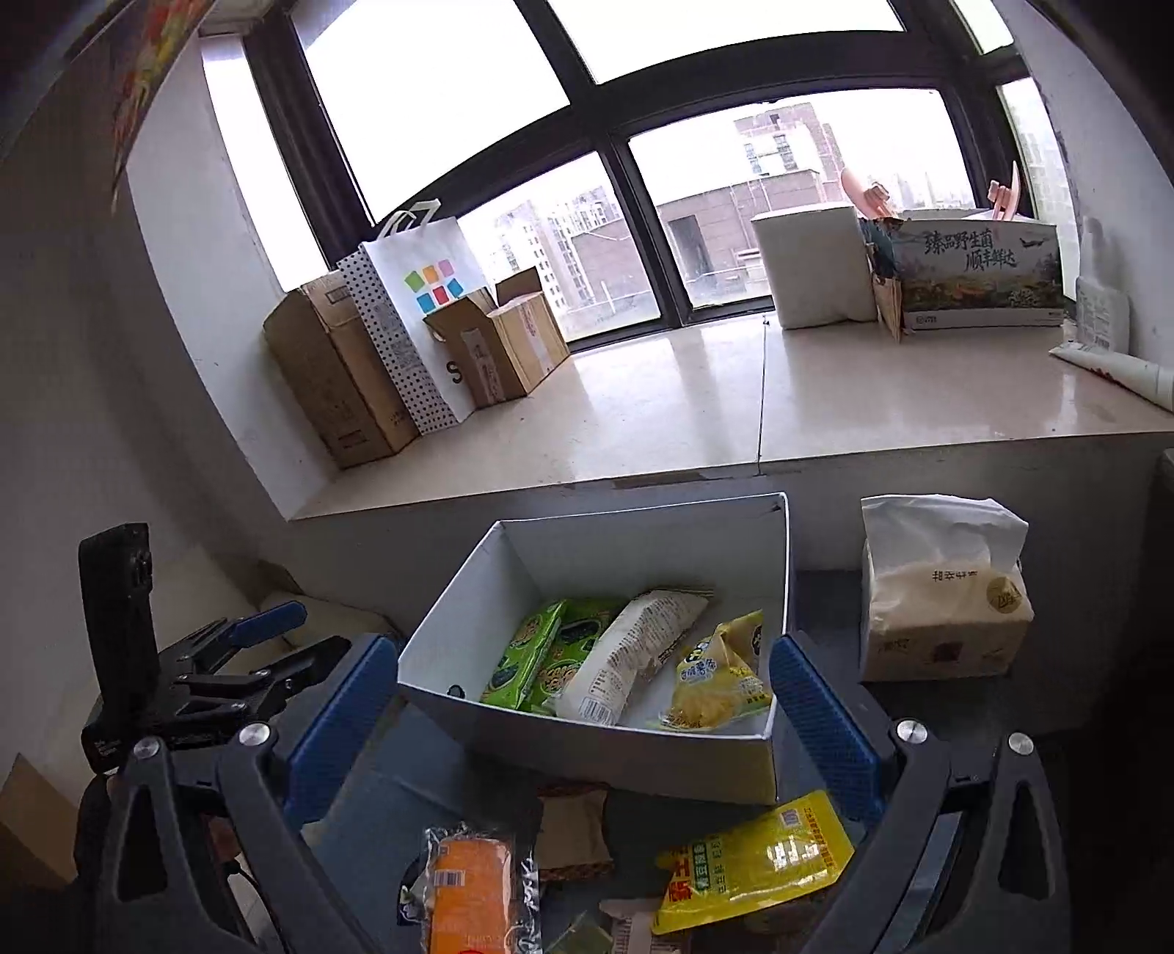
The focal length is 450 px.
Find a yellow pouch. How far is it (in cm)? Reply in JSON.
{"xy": [715, 690], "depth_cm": 29.2}
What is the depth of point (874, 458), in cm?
31.0
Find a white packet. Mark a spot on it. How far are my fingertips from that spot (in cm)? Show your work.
Where the fingertips would meet: pixel (581, 633), depth ≈ 12.9 cm
White packet: pixel (650, 624), depth ≈ 36.1 cm
Forward = object depth − fingertip depth = 36.1 − 12.9 = 23.2 cm
Right of the fingertips ≈ 5.8 cm
Down from the fingertips ≈ 5.9 cm
Straight-line distance = √(forward² + right² + down²) = √(23.2² + 5.8² + 5.9²) = 24.6 cm
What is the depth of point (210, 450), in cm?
81.2
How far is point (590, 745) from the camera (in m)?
0.25
